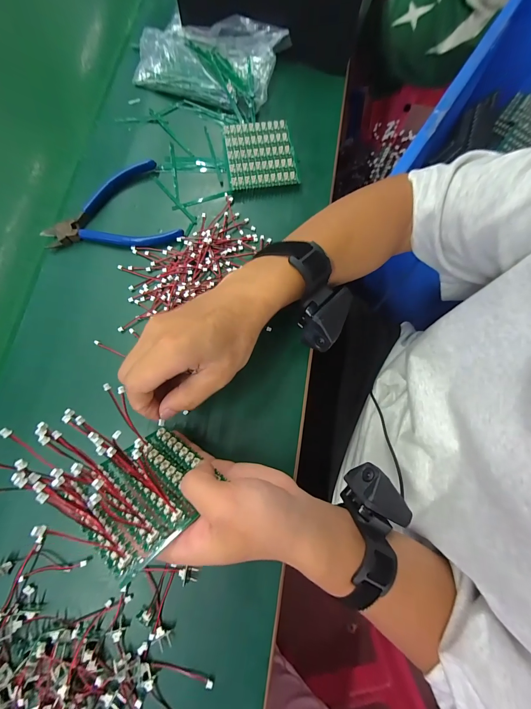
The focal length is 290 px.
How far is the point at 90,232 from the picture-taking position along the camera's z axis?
12.31 inches

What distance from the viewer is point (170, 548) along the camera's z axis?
7.26 inches

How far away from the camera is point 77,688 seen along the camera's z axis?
220mm

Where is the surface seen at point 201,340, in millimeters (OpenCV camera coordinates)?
(-43, -9, 193)

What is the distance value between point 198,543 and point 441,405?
0.933 ft

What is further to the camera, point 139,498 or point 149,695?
point 149,695

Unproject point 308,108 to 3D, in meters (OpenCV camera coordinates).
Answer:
(0.057, -0.322, 0.380)

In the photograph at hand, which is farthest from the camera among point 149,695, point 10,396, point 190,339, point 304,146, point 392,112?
point 392,112

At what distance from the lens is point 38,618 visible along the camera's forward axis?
0.23m

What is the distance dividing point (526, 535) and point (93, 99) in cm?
103.5

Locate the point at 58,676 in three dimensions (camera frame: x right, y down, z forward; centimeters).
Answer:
(-15.7, 24.4, 22.1)

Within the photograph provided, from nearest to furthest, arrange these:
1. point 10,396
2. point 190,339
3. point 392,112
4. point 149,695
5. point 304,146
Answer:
point 190,339 → point 149,695 → point 10,396 → point 304,146 → point 392,112

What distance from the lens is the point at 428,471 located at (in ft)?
1.06

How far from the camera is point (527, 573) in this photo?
0.20 m

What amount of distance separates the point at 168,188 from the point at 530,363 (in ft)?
1.31

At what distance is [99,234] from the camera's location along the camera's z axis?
1.027 feet

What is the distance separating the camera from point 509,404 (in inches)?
9.73

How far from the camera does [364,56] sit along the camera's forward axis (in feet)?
2.32

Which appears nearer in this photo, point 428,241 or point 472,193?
point 472,193

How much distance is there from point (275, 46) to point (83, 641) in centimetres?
65.9

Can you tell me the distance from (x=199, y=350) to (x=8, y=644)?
0.28 meters

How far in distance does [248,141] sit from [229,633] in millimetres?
494
